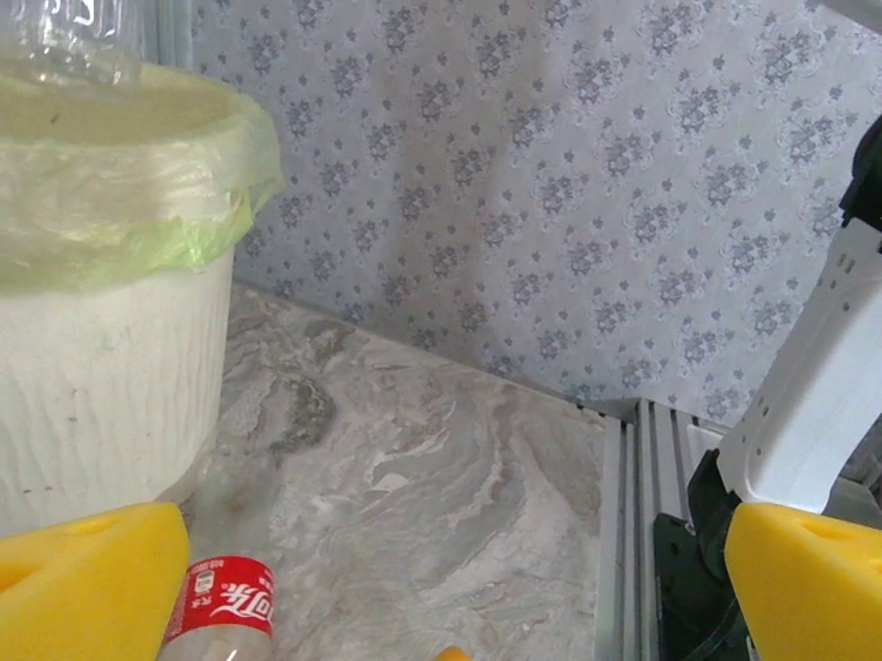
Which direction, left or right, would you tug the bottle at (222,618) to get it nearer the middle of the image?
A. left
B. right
B
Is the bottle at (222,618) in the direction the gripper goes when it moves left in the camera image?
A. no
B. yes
B
